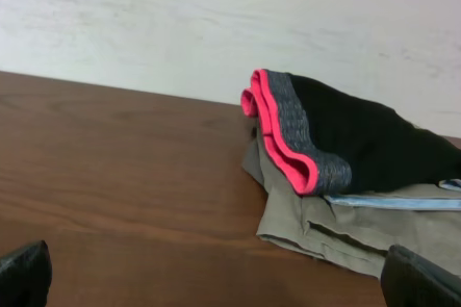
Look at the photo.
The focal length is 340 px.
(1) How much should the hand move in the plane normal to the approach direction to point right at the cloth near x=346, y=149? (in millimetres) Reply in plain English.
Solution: In the end effector's frame, pointing the fingers straight at the cloth near x=346, y=149 calls for a shift of 140 millimetres to the right and 84 millimetres down.
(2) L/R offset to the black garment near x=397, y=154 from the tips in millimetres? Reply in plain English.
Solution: With respect to the gripper tips, the lateral displacement of the black garment is 200 millimetres to the right.
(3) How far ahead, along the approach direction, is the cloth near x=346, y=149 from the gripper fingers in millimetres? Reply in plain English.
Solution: The axial distance from the jaws to the cloth near x=346, y=149 is 265 millimetres.
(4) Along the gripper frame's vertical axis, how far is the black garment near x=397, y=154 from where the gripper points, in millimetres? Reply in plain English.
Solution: In gripper coordinates, the vertical correction needed to align with the black garment near x=397, y=154 is 92 millimetres down.
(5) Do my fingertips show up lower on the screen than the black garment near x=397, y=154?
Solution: Yes.
